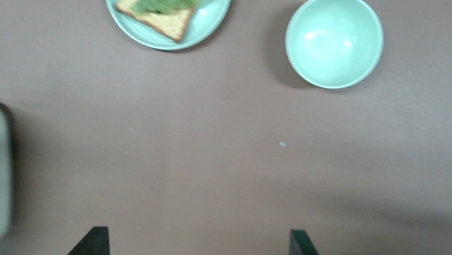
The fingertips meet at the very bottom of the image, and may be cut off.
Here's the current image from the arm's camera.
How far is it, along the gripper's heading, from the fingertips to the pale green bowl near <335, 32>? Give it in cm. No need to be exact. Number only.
33
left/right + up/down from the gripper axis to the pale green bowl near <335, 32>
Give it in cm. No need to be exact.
right 19 and up 19
